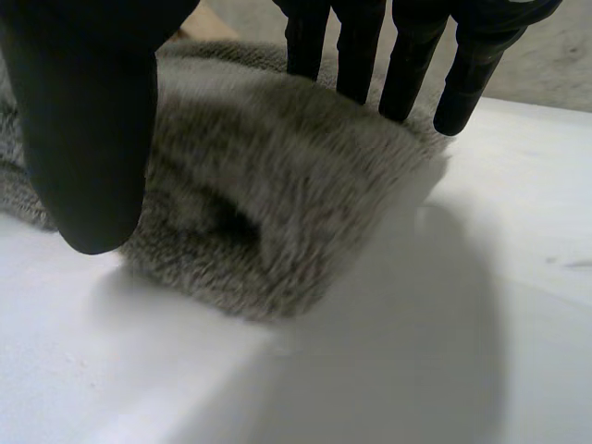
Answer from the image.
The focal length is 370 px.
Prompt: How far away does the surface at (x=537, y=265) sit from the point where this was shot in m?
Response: 0.141

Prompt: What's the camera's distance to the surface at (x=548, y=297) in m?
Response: 0.124

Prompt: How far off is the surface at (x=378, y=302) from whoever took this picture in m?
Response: 0.127

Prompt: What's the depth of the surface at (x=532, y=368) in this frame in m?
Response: 0.099

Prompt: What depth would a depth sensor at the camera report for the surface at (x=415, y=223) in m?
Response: 0.170

